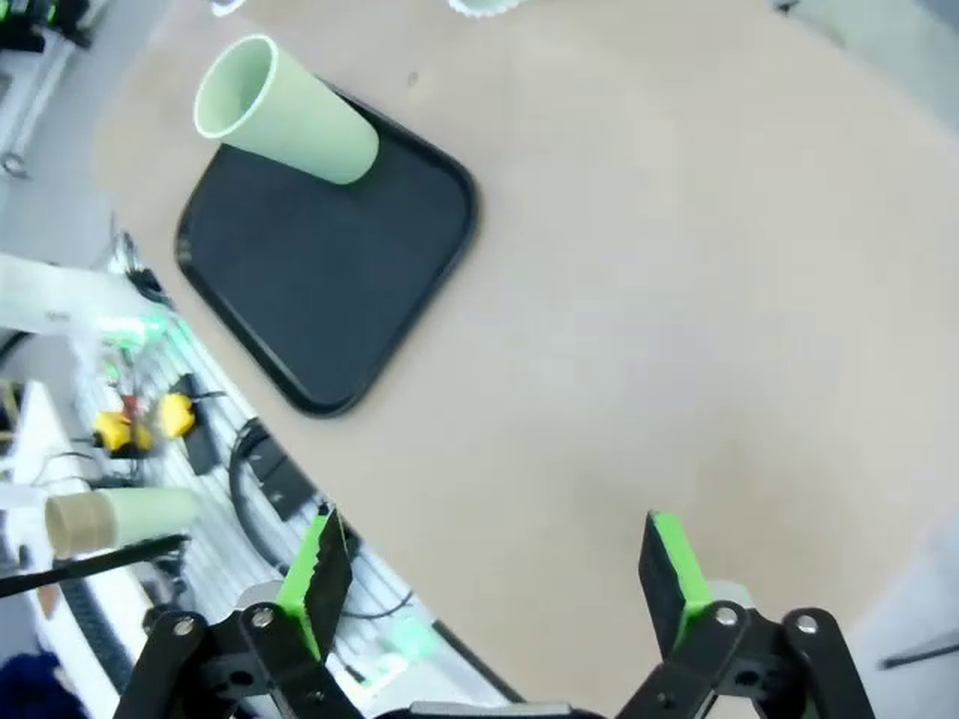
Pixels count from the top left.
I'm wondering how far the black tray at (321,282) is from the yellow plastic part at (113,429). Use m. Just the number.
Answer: 0.561
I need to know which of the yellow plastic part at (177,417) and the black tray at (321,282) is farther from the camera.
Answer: yellow plastic part
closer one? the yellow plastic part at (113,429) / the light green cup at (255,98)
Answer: light green cup
